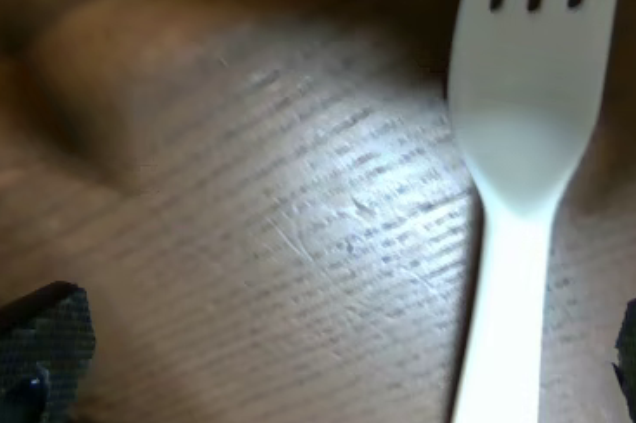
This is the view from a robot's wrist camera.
lateral gap from the fingertips to the white plastic fork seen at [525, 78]:
right 3.1 cm
